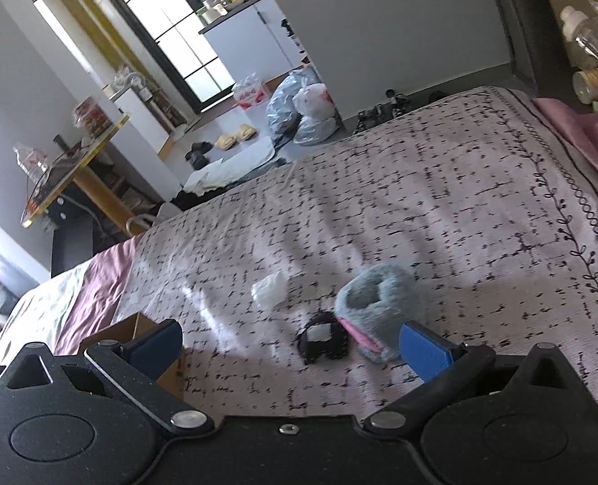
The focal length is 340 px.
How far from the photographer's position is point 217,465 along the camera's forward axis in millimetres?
45

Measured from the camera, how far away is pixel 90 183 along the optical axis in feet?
3.36

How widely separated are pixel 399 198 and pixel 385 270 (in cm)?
17.6

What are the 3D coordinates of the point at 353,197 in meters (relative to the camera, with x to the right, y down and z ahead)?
(0.082, -0.067, 0.500)

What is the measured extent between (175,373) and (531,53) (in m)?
0.76

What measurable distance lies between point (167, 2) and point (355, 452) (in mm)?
3409

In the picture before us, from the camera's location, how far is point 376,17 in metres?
1.15

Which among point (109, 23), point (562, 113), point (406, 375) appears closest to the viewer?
point (406, 375)

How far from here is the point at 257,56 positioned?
2349mm

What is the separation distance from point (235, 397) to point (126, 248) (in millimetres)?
609

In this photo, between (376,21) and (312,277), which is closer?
(312,277)

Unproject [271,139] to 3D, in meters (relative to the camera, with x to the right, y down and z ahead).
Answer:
(-0.150, -0.578, 1.839)

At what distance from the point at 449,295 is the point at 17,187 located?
1.97 m

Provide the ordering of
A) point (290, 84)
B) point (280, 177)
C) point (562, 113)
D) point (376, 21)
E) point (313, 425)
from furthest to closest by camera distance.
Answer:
1. point (290, 84)
2. point (376, 21)
3. point (280, 177)
4. point (562, 113)
5. point (313, 425)

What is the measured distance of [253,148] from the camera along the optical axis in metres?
1.91

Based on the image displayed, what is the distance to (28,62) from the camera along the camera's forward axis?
116.5 centimetres

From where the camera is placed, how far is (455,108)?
49.3 cm

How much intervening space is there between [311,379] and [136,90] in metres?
3.15

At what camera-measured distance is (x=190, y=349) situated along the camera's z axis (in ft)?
1.46

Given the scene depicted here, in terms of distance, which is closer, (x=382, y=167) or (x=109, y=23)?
(x=382, y=167)

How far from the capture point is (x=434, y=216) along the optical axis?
0.39m

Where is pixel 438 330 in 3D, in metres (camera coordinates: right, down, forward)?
(0.132, 0.083, 0.293)
